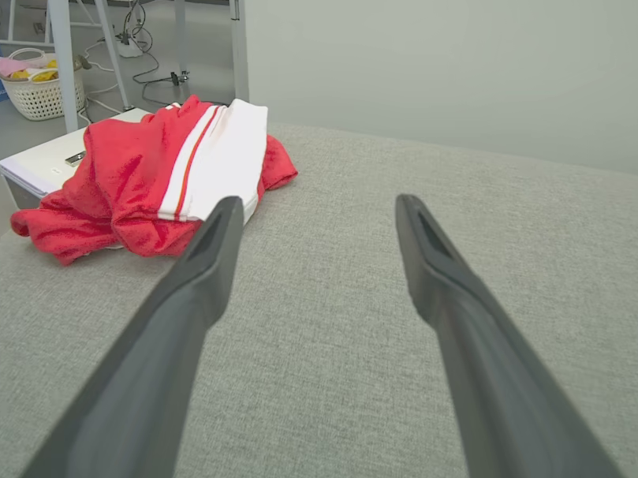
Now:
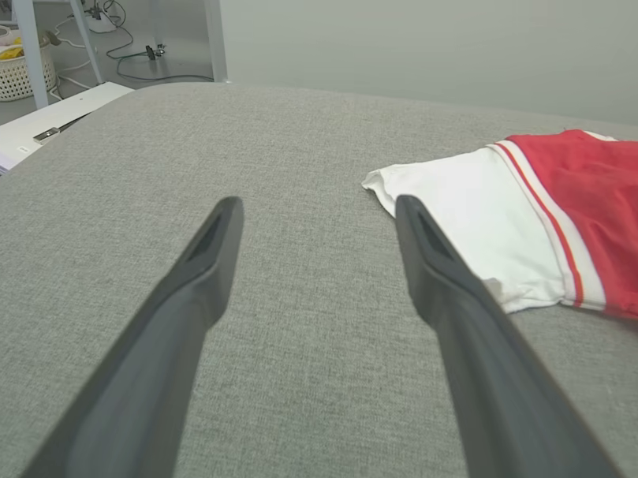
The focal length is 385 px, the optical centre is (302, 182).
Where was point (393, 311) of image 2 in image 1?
[401, 349]
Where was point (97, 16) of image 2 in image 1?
[125, 42]
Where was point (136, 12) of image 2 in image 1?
[162, 38]
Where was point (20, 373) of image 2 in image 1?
[71, 388]
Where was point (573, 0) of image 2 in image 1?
[581, 52]
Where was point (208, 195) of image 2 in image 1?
hidden
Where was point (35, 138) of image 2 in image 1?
[67, 160]
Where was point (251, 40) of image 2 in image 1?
[274, 77]
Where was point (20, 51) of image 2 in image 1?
[53, 74]
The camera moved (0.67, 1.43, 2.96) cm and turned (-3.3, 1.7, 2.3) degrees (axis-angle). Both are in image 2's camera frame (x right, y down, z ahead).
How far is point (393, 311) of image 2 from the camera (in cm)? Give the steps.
Same point in image 1: (401, 349)
Lens distortion: small
Without the rotation = (401, 349) rotated by (3.3, -1.7, -2.3) degrees = (393, 318)
Disparity in y = 318 - 311 = 7 px, too small to triangulate
Depth by eye ≈ 20.2 cm
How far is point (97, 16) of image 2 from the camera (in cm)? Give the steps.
Same point in image 1: (125, 42)
Lens distortion: small
Without the rotation = (125, 42) rotated by (3.3, -1.7, -2.3) degrees = (101, 22)
Disparity in y = 22 - 16 = 6 px, too small to triangulate
Depth by eye ≈ 180.5 cm
